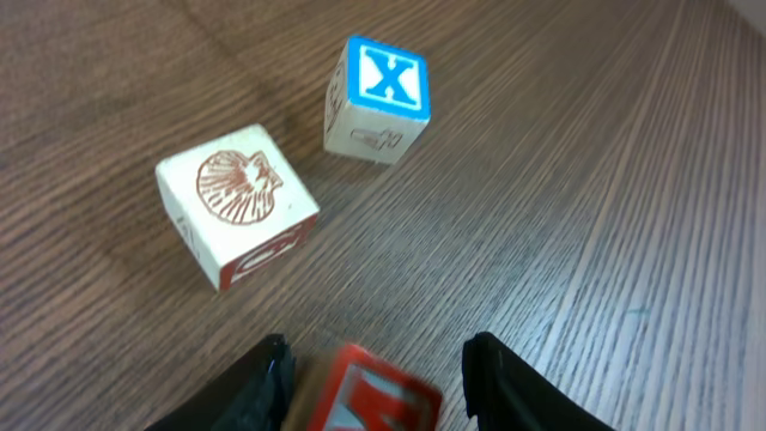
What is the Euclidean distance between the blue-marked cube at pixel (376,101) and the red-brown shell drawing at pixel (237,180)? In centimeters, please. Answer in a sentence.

Taking depth into account, the blue-marked cube at pixel (376,101) and the red-brown shell drawing at pixel (237,180) are 5.2 centimeters apart.

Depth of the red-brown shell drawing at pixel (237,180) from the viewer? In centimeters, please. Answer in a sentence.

Looking through the camera, the red-brown shell drawing at pixel (237,180) is about 9.8 centimeters away.

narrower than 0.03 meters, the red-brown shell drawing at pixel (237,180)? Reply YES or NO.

YES.

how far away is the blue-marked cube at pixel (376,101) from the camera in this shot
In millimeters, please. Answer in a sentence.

The blue-marked cube at pixel (376,101) sits 126 millimeters from the camera.

